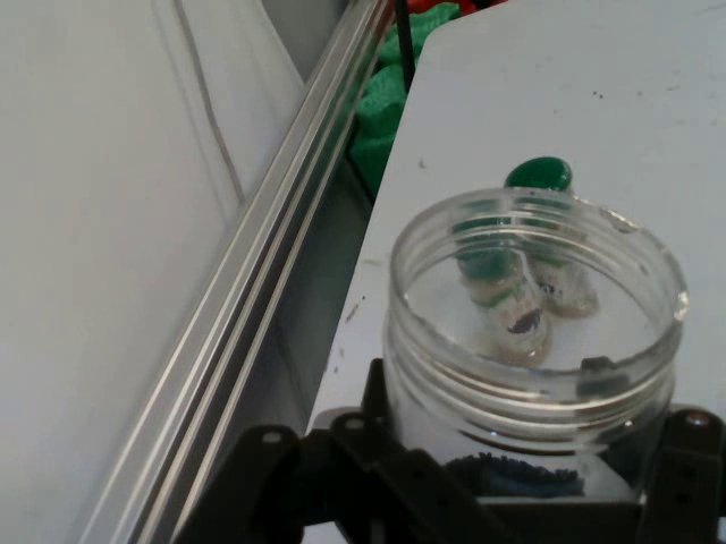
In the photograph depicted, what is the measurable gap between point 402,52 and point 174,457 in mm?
574

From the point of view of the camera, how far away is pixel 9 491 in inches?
19.35

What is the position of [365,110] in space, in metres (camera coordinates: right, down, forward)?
(0.004, -0.219, 0.921)

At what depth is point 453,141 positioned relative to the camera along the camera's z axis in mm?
652

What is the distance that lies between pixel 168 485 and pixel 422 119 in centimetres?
42.5

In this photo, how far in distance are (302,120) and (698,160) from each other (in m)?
0.507

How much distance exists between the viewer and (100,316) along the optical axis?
597mm

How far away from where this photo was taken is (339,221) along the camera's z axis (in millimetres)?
1042

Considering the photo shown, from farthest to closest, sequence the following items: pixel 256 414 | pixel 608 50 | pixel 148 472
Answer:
pixel 256 414
pixel 608 50
pixel 148 472

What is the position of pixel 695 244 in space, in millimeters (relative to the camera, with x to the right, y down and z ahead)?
(208, -18, 433)

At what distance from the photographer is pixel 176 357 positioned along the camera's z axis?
61.3cm

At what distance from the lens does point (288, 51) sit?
0.974 metres

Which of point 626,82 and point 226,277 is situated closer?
point 626,82

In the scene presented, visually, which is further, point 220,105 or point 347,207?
point 347,207

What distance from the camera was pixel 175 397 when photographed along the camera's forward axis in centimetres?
56.7

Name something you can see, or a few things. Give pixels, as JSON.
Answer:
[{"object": "jar", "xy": [533, 339]}]

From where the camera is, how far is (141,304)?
0.642 metres

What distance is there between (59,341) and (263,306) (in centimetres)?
18.6
